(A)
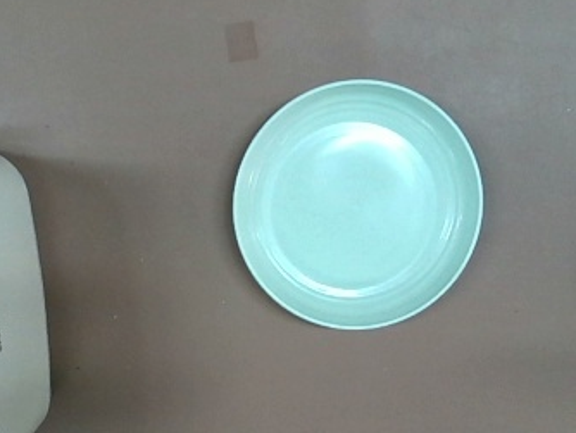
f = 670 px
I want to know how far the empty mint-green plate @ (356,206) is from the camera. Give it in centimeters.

55.8

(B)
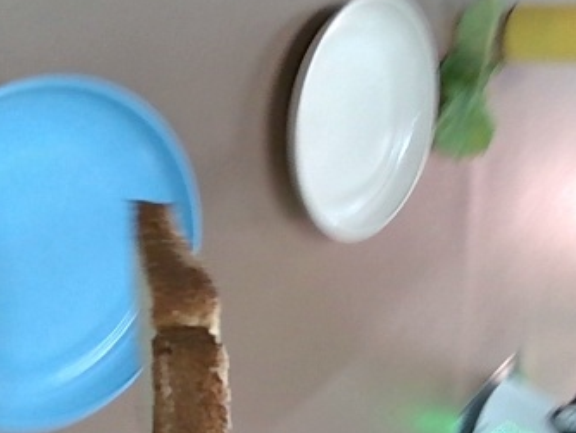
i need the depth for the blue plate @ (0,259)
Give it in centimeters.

35.2

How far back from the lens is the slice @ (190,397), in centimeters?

13.4

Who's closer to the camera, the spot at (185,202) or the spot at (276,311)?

spot at (185,202)

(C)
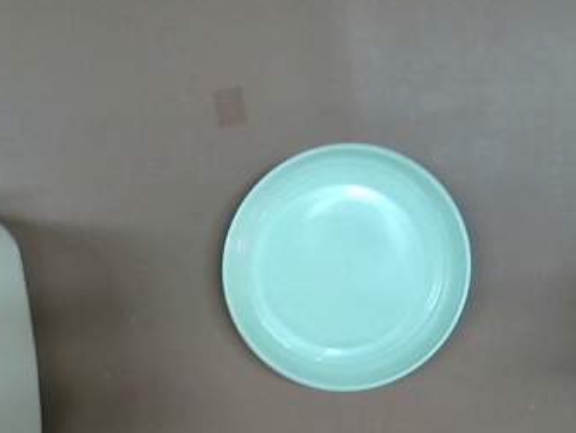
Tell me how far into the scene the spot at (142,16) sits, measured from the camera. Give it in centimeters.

54.6

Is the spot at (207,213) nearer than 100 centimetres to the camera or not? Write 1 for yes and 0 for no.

1

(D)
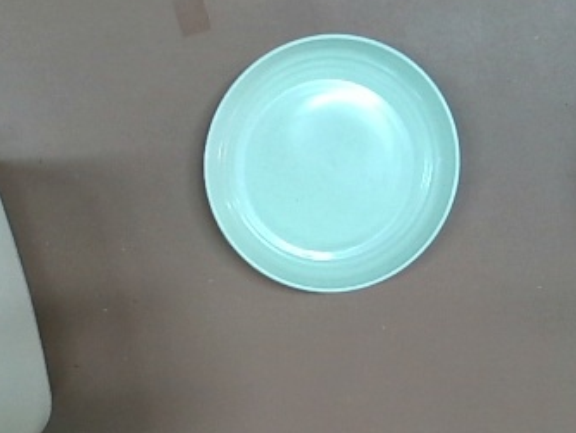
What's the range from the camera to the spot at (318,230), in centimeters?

55.0

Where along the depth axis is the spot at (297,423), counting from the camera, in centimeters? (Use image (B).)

62.4

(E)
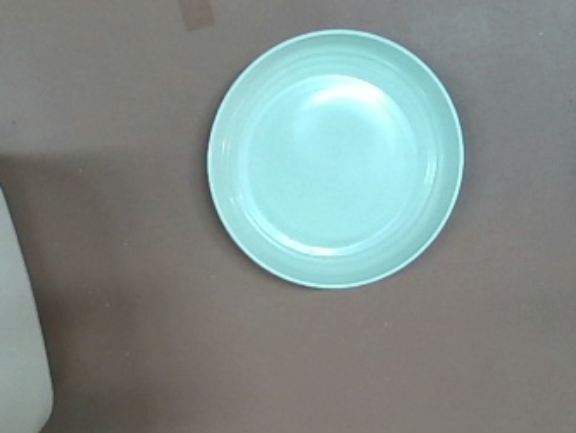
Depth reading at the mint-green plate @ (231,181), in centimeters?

53.3

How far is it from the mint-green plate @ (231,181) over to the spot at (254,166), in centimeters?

2.2

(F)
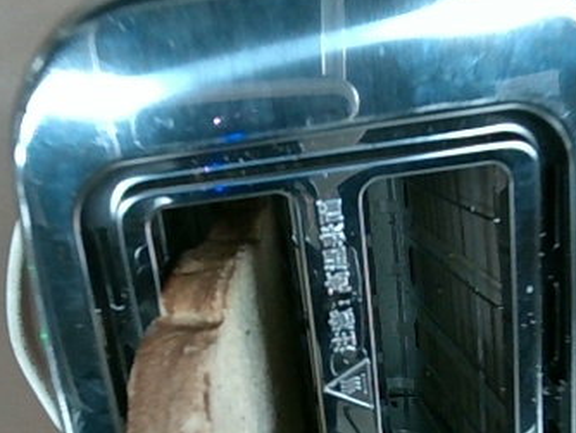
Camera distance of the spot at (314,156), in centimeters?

15.8

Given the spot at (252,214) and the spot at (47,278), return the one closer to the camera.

spot at (47,278)

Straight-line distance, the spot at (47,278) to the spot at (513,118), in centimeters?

11.7

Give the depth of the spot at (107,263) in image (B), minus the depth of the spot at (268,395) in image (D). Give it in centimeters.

-16.1

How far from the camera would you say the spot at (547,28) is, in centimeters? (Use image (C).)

56.7

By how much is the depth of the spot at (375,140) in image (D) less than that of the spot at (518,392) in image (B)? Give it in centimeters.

45.1

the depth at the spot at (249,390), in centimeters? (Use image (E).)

56.8

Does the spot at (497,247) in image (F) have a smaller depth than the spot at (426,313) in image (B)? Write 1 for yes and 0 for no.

1

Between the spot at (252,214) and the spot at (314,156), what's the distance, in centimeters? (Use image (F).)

4.1

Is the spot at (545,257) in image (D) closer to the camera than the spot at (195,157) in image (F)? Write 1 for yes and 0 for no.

0

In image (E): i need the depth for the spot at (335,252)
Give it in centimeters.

55.1

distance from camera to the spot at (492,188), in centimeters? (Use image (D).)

56.4

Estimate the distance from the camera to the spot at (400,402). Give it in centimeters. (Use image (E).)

57.8

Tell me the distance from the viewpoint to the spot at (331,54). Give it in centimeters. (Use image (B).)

54.7

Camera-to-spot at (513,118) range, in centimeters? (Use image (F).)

16.1

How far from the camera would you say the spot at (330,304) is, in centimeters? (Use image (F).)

16.7

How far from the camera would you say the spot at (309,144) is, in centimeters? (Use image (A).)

54.7

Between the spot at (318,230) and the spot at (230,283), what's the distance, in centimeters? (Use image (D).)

8.6

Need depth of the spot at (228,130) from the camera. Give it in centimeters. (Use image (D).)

52.8

